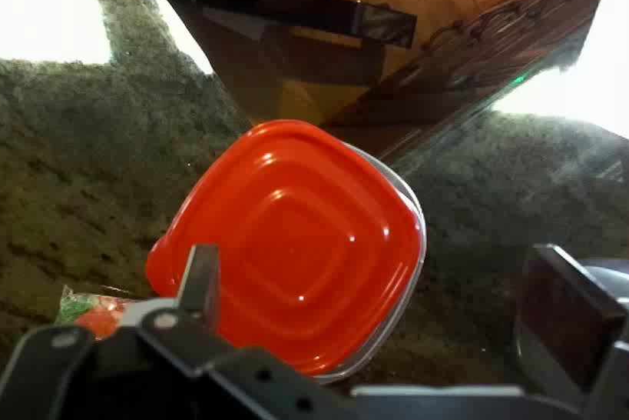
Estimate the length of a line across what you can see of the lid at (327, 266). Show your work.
True size ≈ 16.6 cm
Edges: (199, 181), (400, 315)
Size in the image = √((400 - 199)² + (315 - 181)²) = 242 px
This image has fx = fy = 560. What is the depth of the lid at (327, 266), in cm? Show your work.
Distance from the camera = focal length × true size / size in the image = 560 × 16.6 / 242 = 38.4 cm
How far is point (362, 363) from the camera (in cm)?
39.5
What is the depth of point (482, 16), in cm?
112.8
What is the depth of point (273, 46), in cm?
132.7
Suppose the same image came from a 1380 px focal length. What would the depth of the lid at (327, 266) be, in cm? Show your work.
Distance from the camera = focal length × true size / size in the image = 1380 × 16.6 / 242 = 94.7 cm
